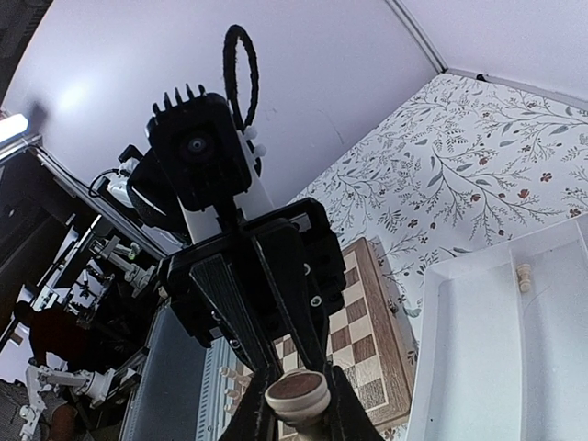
Looking at this photo, is the spot at pixel 39,86 farther from the camera than the spot at pixel 56,345? Reply YES or NO.
=> NO
Estimate the real-world distance between the spot at pixel 400,97 and the spot at pixel 431,259. Use a full sentence.
=> The actual distance between the spot at pixel 400,97 and the spot at pixel 431,259 is close to 57.8 centimetres.
Check which of the spot at pixel 327,300 and the spot at pixel 367,209 is farther from the camera. Use a full sentence.
=> From the camera's viewpoint, the farther of the spot at pixel 327,300 and the spot at pixel 367,209 is the spot at pixel 367,209.
The spot at pixel 431,259 is how far from the camera? Use a full sentence.
=> In camera coordinates, the spot at pixel 431,259 has a depth of 38.6 centimetres.
What's the camera depth reading for the spot at pixel 400,97? Use a full sentence.
=> The distance from the camera to the spot at pixel 400,97 is 79.7 centimetres.
What depth does the camera see the spot at pixel 102,62 at? Use a full sentence.
=> The camera's distance to the spot at pixel 102,62 comes out to 66.8 centimetres.
